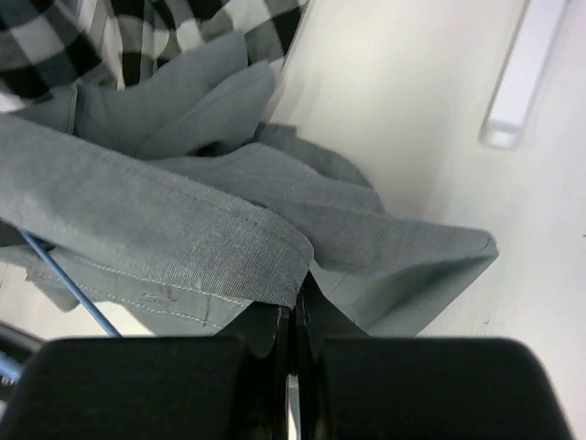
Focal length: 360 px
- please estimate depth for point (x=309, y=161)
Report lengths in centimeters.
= 37.5
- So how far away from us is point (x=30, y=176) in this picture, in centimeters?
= 13.9
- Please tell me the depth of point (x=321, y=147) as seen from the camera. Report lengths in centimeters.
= 38.4
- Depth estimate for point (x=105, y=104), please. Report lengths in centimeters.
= 35.0
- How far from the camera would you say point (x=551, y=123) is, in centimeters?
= 34.2
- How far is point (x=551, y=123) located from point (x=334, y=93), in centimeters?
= 21.4
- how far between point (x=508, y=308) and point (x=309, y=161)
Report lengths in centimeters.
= 24.3
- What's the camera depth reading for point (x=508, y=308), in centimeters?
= 34.3
